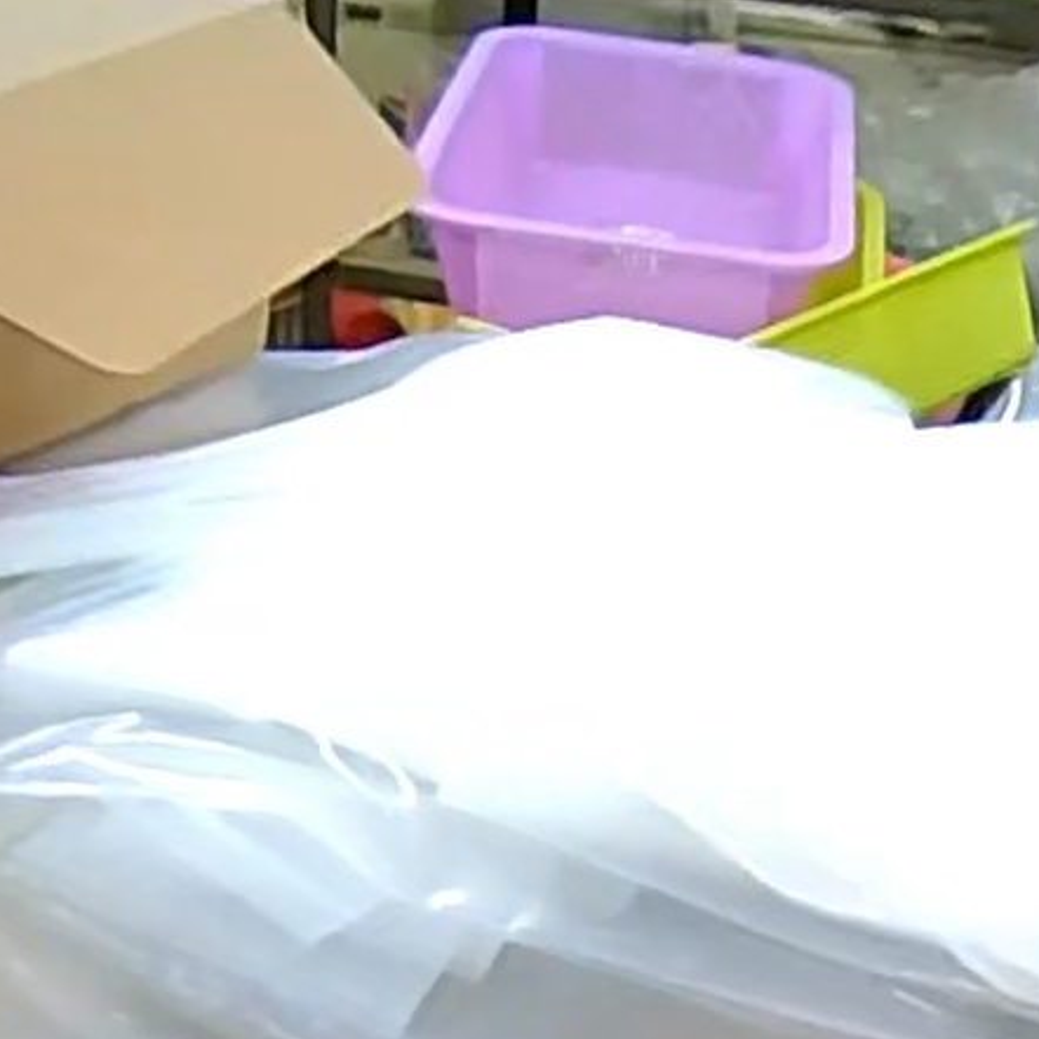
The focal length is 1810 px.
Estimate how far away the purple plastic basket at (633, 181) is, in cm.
98.5
